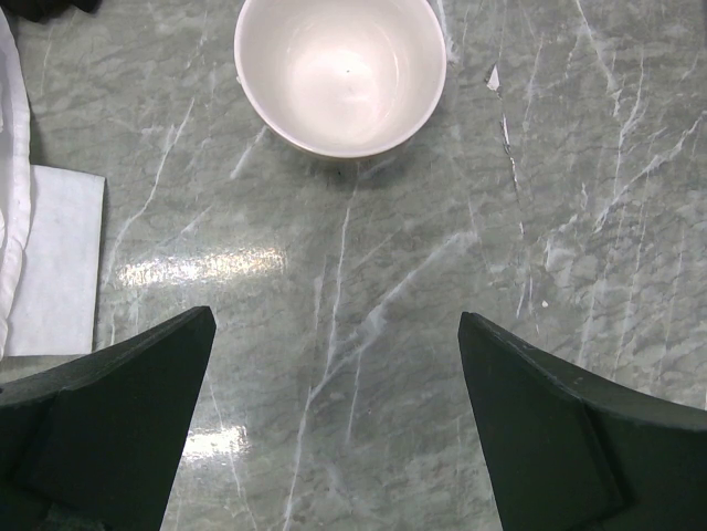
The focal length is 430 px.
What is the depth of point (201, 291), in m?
0.271
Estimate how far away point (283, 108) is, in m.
0.275
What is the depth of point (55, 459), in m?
0.072
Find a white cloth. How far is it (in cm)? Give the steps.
Position in the image: (52, 312)
Endpoints: (48, 354), (67, 171)
Span in the image = sqrt((67 - 48)**2 + (354 - 171)**2) = 184 px
Real span ~ 10.7 cm
Depth = focal length * real span / span in the image = 430 * 10.7 / 184 = 25.0 cm
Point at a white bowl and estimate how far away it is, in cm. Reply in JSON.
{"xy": [343, 76], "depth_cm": 28.5}
